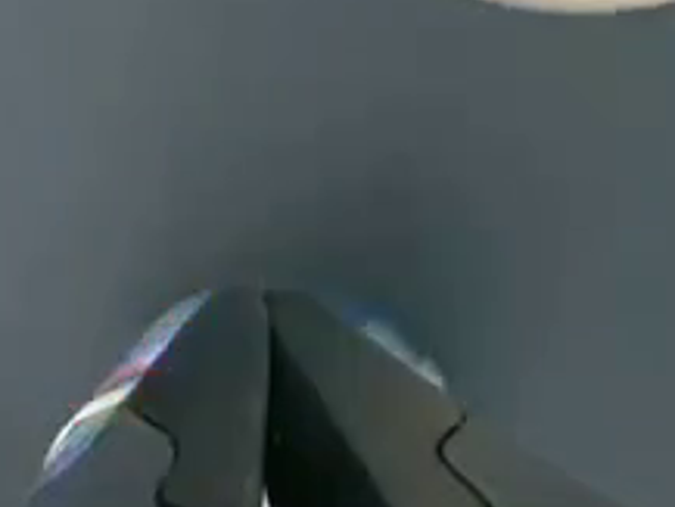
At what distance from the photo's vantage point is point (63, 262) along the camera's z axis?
0.807 feet

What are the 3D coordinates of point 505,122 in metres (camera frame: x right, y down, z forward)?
(0.032, -0.026, 0.205)

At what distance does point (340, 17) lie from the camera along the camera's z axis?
0.660 ft

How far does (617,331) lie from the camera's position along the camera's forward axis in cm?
22.3

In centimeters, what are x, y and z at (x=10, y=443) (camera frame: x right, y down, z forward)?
(-9.3, 5.4, 28.1)

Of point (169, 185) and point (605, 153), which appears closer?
point (605, 153)

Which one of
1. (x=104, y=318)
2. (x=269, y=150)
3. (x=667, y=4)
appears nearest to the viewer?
(x=667, y=4)

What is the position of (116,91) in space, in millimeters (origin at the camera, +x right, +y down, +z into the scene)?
(-50, -36, 219)

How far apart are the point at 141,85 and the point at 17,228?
0.055m

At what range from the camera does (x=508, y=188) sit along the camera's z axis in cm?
21.2

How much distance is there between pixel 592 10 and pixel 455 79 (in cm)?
2.8

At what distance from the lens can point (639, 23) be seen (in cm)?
19.1

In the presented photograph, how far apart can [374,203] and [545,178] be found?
1.39 inches

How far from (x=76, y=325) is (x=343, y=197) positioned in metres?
0.082

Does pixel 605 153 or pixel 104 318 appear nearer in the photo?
pixel 605 153

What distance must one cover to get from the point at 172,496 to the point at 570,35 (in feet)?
0.503

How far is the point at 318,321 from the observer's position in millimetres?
94

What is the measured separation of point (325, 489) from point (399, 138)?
0.460ft

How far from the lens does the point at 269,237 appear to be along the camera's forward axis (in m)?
0.230

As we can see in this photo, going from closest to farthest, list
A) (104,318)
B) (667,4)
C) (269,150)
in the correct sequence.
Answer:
(667,4), (269,150), (104,318)

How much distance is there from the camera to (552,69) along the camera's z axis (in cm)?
19.8

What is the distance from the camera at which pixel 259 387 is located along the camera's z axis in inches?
3.09
